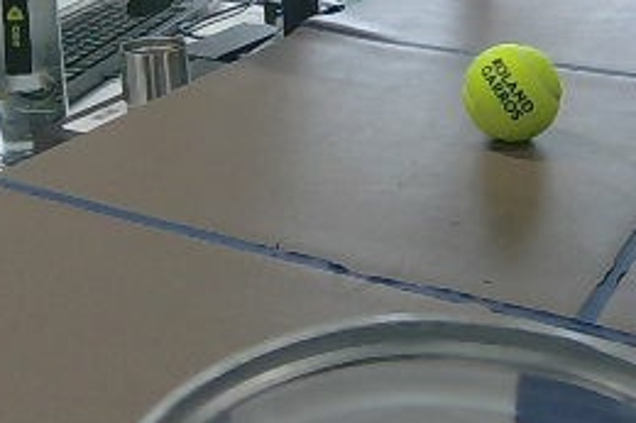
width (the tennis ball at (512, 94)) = 7 cm
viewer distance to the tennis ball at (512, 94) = 76 cm
